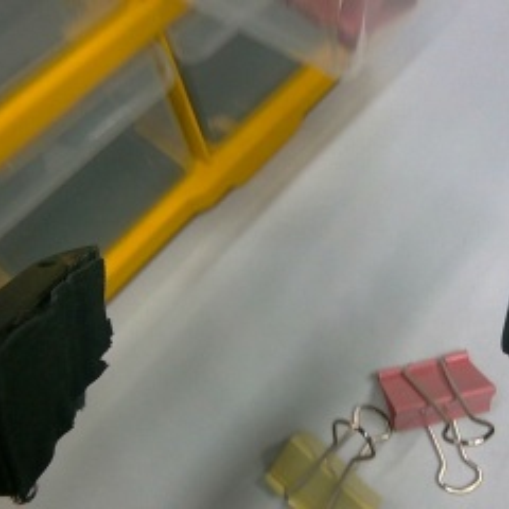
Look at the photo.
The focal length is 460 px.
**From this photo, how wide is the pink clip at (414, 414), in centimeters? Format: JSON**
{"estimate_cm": 2.6}

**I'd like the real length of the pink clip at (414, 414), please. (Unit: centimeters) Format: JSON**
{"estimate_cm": 4.2}

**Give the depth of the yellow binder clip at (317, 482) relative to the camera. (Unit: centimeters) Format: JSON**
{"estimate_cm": 18.1}

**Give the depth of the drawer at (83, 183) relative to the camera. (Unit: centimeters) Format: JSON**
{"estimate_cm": 19.5}

